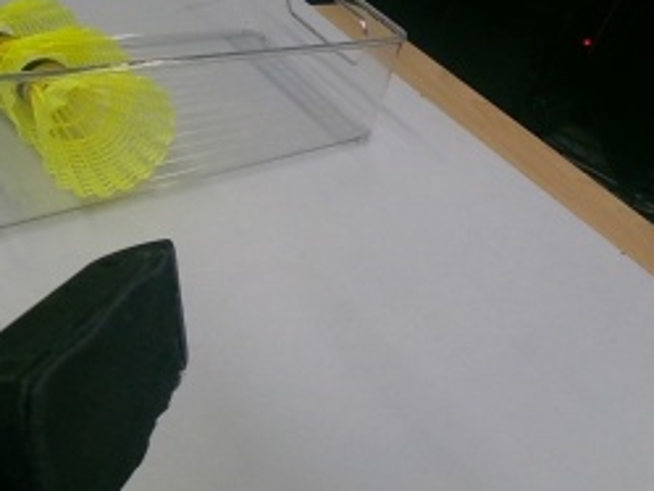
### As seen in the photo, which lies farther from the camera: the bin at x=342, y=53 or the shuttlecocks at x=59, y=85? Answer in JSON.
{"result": "bin"}

